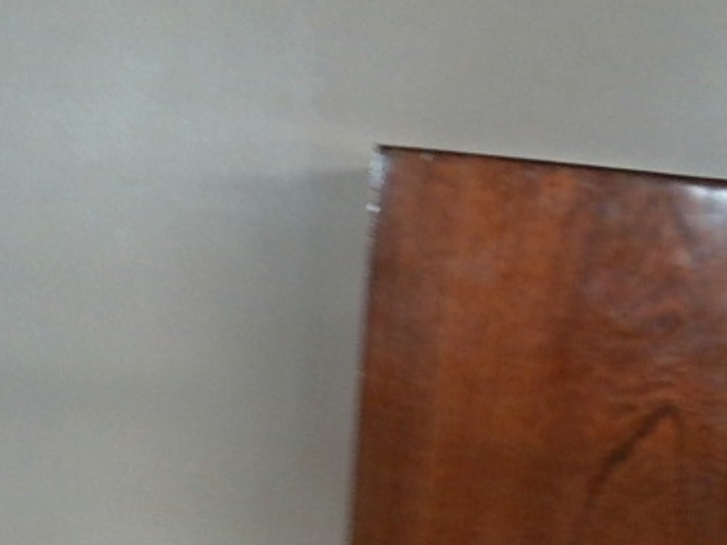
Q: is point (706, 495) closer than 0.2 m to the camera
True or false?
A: false
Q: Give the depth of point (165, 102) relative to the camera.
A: ~0.605 m
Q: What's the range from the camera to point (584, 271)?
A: ~0.365 m
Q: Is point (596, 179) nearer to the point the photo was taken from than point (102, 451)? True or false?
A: true
